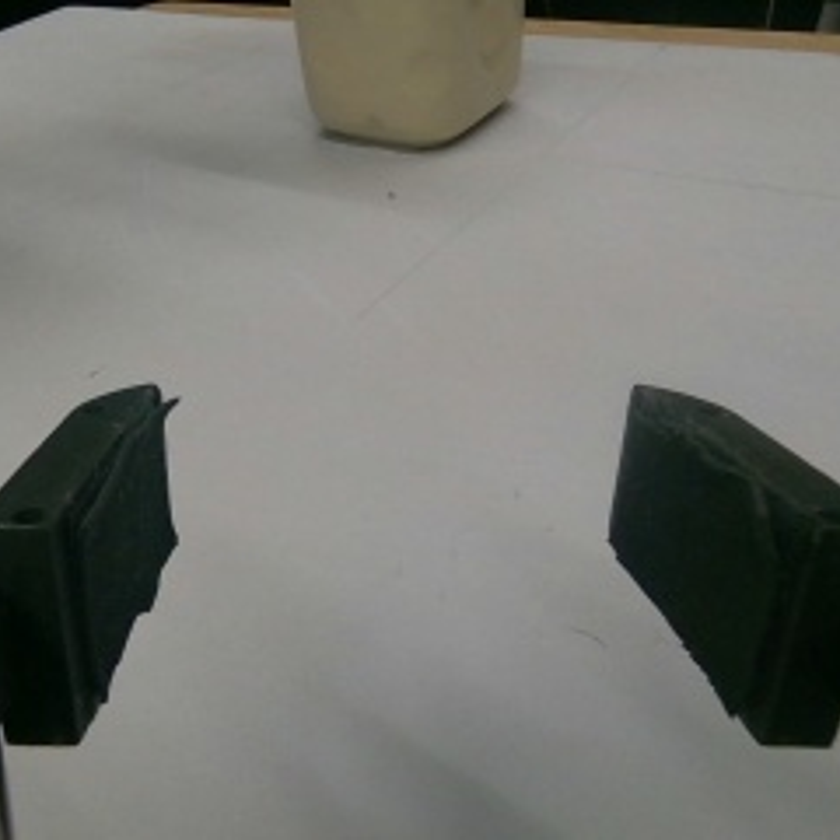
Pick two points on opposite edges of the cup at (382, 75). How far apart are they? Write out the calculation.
Real size ≈ 9.4 cm
Opposite edges: (302, 75), (516, 75)
Apparent size = 516 − 302 = 214 px
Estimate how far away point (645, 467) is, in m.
0.09
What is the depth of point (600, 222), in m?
0.27
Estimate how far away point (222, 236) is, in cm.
29.2
